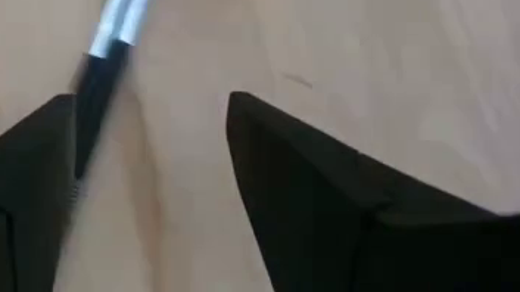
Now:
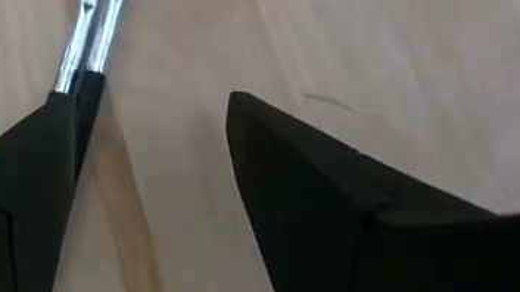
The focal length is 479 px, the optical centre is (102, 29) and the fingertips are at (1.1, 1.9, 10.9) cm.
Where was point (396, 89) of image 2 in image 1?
[349, 72]
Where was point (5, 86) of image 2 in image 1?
[50, 46]
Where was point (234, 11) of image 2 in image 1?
[235, 3]
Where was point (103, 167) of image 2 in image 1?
[124, 128]
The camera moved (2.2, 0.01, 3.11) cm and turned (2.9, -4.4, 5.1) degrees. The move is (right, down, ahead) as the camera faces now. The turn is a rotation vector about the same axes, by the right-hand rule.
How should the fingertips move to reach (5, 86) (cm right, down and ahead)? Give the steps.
Match in image 1: (50, 46)
Lens distortion: small
Corrected for the turn = (50, 46) rotated by (-2.9, 4.4, -5.1) degrees = (90, 73)
Parallax in x = 90 − 5 = 85 px
Pixels from centre = 90 − 102 = -12 px
Depth = (focal length × move right − pixels from centre × move ahead) / parallax = (479 × 2.2 − (-12) × 3.11) / 85 = (1053.8 − (-37.32)) / 85 = 1091.12 / 85 = 12.8 cm
Right of the camera = (x − centre x) × depth / focal length = (5 − 102) × 12.8 / 479 = -2.6 cm
Down from the camera = (y − centre y) × depth / focal length = (86 − 29) × 12.8 / 479 = 1.5 cm
Offset = (right, down, depth) − fingertips = (-2.6, 1.5, 12.8) − (1.1, 1.9, 10.9) = (-3.7, -0.4, 1.9) cm
Between the fingers? no
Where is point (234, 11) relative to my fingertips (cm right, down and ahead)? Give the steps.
Match in image 1: (235, 3)
Lens distortion: small
Corrected for the turn = (235, 3) rotated by (-2.9, 4.4, -5.1) degrees = (273, 13)
Parallax in x = 273 − 234 = 39 px
Pixels from centre = 273 − 102 = 171 px
Depth = (focal length × move right − pixels from centre × move ahead) / parallax = (479 × 2.2 − 171 × 3.11) / 39 = (1053.8 − 531.81) / 39 = 521.99 / 39 = 13.4 cm
Right of the camera = (x − centre x) × depth / focal length = (234 − 102) × 13.4 / 479 = 3.7 cm
Down from the camera = (y − centre y) × depth / focal length = (11 − 29) × 13.4 / 479 = -0.5 cm
Offset = (right, down, depth) − fingertips = (3.7, -0.5, 13.4) − (1.1, 1.9, 10.9) = (2.6, -2.4, 2.5) cm
Between the fingers? no
